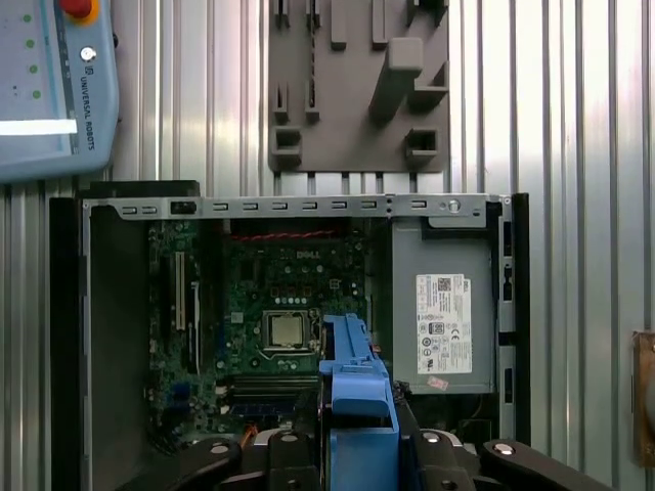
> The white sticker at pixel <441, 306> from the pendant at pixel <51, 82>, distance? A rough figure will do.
47 centimetres.
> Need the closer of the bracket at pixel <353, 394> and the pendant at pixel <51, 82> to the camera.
The bracket.
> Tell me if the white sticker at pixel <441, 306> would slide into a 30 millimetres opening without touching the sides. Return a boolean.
False
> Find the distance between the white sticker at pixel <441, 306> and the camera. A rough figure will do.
32 centimetres.
